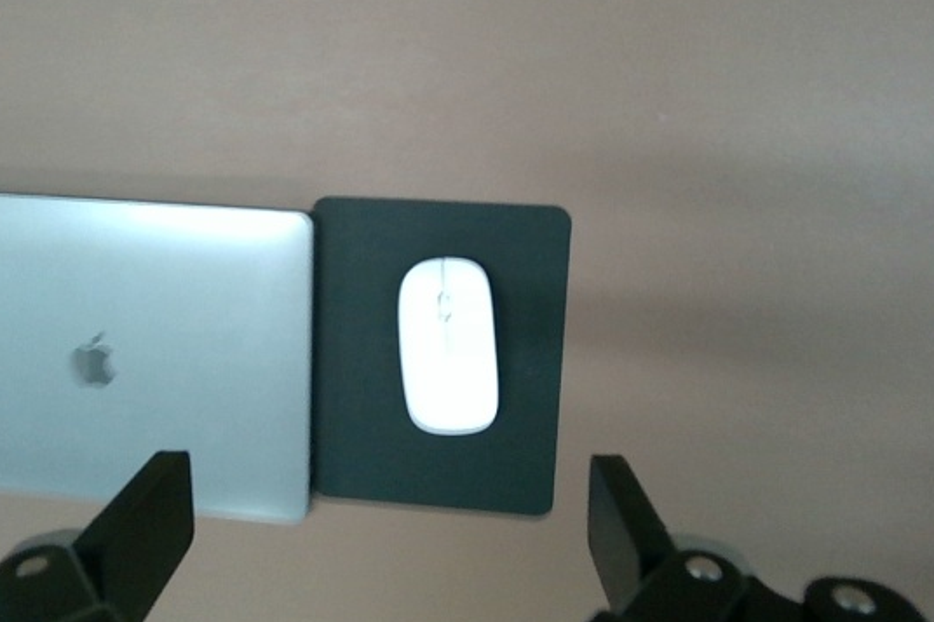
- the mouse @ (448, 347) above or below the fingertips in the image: above
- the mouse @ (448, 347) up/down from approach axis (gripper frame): 0.029m down
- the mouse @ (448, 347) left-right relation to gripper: right
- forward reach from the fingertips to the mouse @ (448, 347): 0.248m
